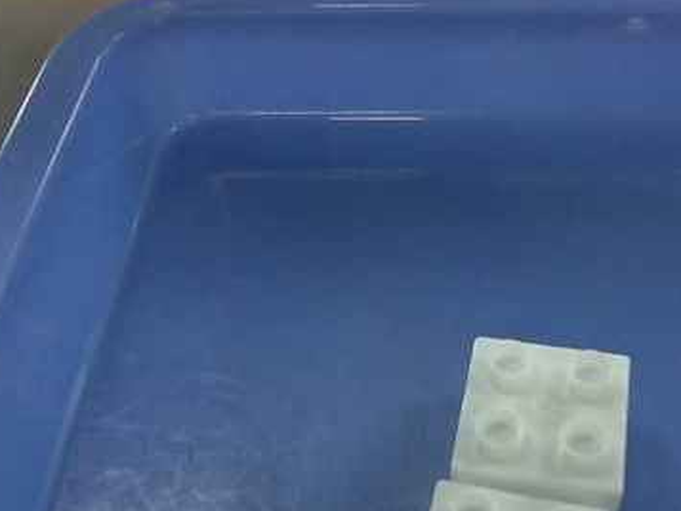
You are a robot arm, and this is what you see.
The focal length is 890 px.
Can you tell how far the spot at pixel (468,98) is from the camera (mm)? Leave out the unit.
263
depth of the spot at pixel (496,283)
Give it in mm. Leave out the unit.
219
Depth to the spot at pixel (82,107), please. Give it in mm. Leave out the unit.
240
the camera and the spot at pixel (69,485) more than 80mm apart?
Yes.
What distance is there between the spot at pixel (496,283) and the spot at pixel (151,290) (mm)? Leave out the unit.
87
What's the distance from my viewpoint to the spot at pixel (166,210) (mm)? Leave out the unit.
250
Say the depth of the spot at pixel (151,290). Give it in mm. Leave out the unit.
230
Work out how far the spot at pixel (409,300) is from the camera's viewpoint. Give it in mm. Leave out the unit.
218
